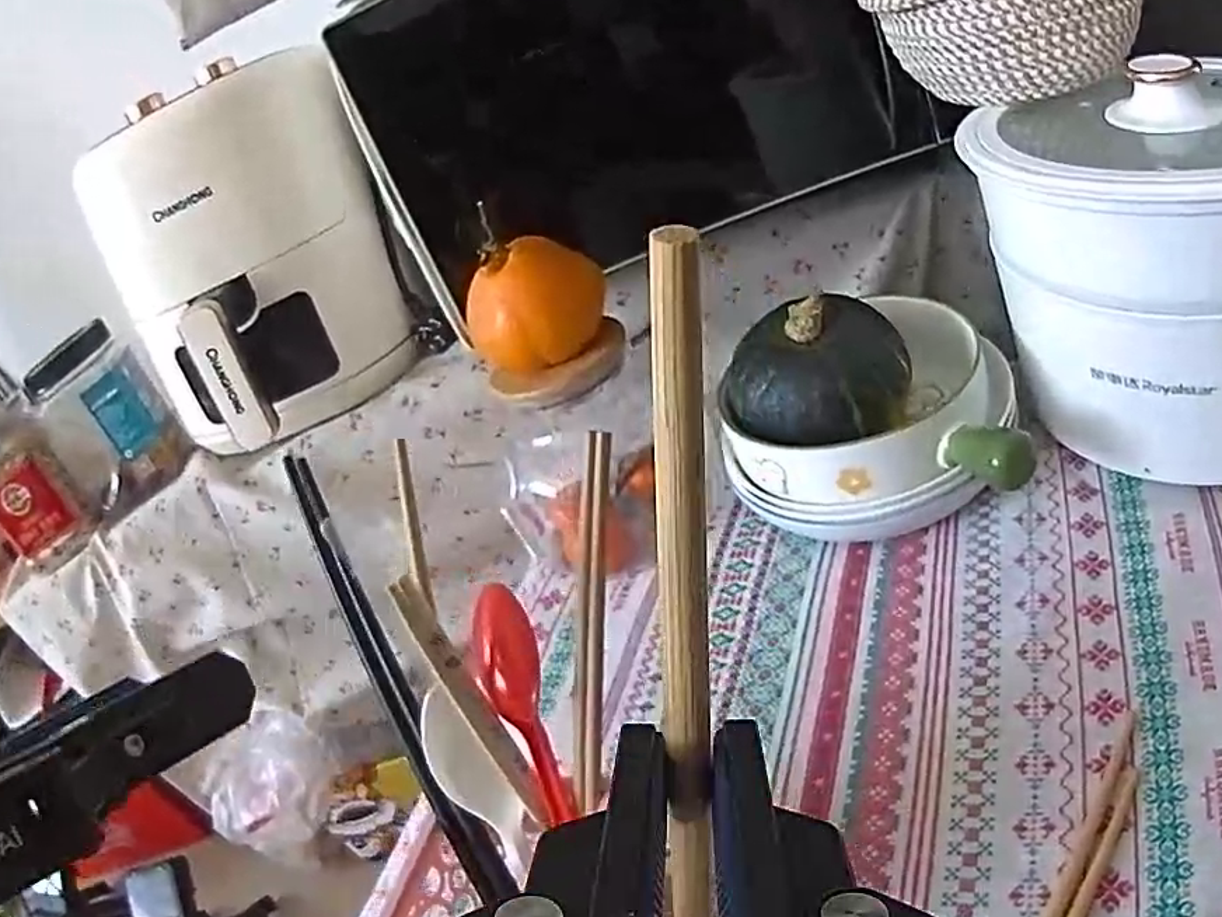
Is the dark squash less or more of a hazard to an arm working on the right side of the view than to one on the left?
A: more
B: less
A

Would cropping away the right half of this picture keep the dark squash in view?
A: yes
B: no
B

